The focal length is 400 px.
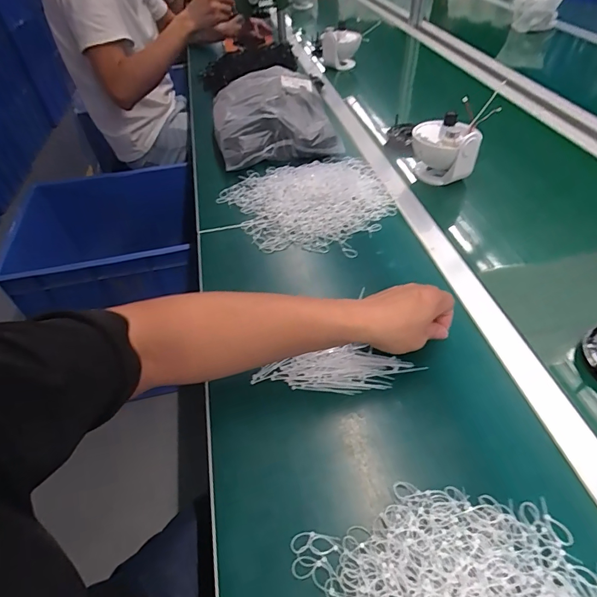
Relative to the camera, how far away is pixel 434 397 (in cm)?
43.9

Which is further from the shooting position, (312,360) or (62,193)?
(62,193)

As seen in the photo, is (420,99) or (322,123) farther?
(420,99)

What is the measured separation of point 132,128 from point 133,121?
0.079 ft

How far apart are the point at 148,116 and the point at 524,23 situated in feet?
4.233

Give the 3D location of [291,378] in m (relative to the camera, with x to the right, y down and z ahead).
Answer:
(-0.008, 0.093, 0.461)

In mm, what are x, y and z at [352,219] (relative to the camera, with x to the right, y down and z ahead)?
(89, -130, 660)

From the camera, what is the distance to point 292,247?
2.088 feet

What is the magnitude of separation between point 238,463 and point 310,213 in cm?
42.3

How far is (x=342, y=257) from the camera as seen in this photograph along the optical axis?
60.9 centimetres

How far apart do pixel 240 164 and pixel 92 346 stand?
1.835 ft

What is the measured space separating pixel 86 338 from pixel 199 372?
11.4 centimetres

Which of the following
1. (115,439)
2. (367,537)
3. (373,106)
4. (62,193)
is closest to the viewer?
(367,537)

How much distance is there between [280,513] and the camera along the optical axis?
36.6cm

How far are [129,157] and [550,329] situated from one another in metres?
1.218

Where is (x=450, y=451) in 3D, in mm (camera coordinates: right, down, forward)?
(152, 153, 394)

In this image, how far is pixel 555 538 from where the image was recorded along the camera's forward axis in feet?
1.097

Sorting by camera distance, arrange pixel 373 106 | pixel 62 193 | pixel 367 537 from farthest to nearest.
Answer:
pixel 373 106 → pixel 62 193 → pixel 367 537

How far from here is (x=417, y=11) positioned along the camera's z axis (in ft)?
4.710

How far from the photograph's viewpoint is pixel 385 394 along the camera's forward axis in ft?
1.460

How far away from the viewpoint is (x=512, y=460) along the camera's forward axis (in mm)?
387

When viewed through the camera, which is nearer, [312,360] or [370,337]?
[370,337]

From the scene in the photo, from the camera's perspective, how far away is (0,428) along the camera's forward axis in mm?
228
